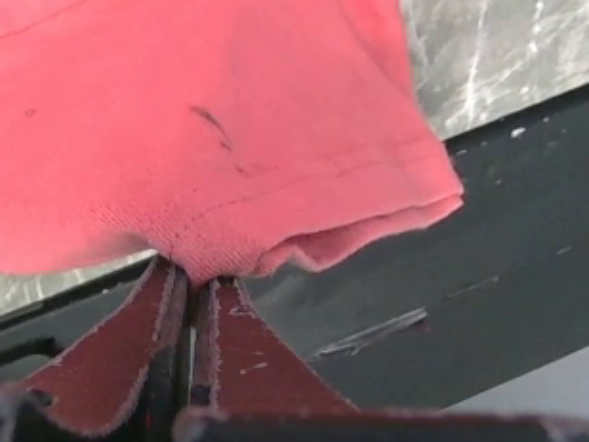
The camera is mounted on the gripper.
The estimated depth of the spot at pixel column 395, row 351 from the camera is thirteen inches.
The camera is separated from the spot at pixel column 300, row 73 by ten inches.
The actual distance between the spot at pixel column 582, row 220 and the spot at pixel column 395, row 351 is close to four inches.
